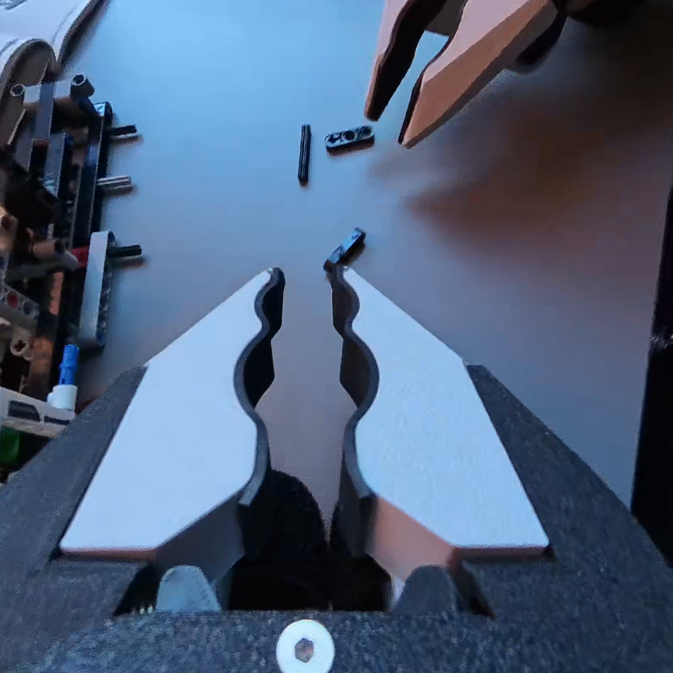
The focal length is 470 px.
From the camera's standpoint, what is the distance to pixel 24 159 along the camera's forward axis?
0.206 meters

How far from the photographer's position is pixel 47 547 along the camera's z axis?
2.44 inches

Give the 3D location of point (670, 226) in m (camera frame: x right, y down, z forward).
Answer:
(0.138, -0.046, 0.203)

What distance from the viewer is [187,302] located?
0.653ft

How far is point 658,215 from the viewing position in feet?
0.638

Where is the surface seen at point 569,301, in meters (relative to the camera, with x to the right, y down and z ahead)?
(0.088, -0.013, 0.185)

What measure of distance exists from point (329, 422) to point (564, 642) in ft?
0.408

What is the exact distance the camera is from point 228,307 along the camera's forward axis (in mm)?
114

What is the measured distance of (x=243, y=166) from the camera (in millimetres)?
221

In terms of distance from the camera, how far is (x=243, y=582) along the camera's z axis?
15.1 centimetres

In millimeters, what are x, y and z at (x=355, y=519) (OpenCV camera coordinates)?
(3, 29, 77)

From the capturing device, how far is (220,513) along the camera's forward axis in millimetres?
67

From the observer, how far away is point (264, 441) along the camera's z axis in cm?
7.9

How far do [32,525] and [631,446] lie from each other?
0.574ft
